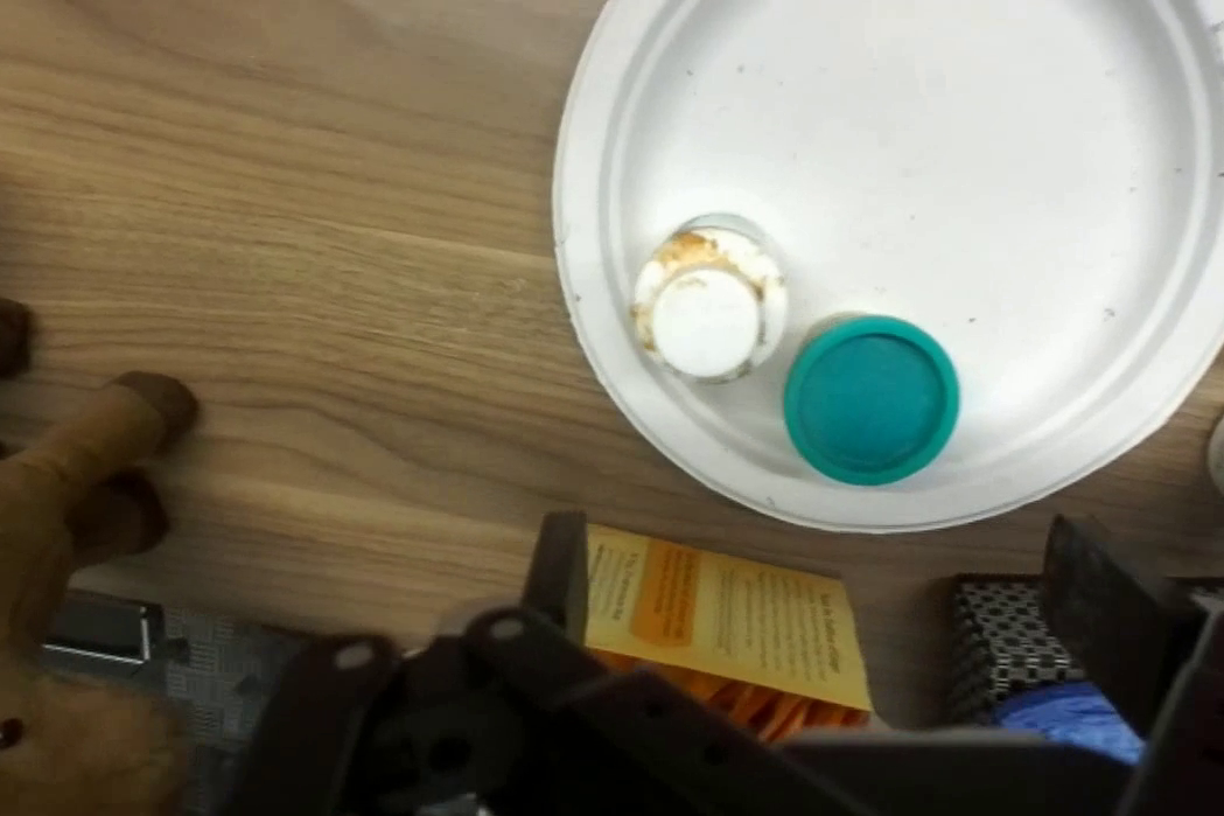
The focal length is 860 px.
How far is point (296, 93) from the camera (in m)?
0.293
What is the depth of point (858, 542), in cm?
32.4
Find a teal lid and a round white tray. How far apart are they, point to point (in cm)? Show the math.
Teal lid: pixel (873, 399), depth: about 25.7 cm
Round white tray: pixel (956, 140), depth: about 27.7 cm
Offset in the image plane: about 9.0 cm
Depth offset = 27.7 - 25.7 = 2.0 cm
Distance = sqrt(offset in the image plane^2 + depth offset^2) = sqrt(9.0^2 + 2.0^2) = 9.2 cm
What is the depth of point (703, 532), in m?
0.330
